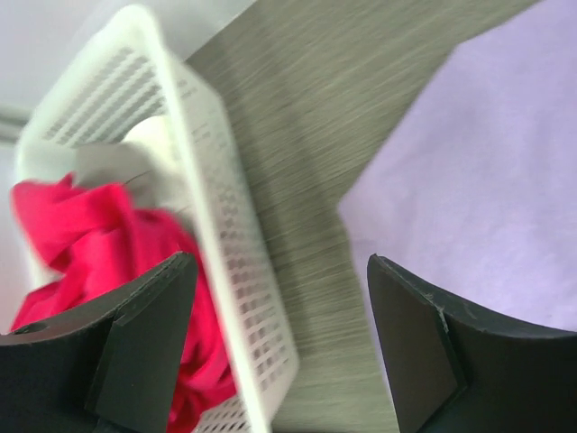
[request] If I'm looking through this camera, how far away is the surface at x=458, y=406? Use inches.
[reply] Roughly 2.9 in.
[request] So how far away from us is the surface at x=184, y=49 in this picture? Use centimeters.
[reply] Roughly 36.8 cm.
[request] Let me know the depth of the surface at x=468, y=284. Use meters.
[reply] Roughly 0.240 m.
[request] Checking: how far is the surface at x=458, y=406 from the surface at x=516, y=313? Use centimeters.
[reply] Roughly 19.0 cm.
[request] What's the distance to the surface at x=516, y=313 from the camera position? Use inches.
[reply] Roughly 8.9 in.
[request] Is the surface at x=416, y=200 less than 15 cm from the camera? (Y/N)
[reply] N.
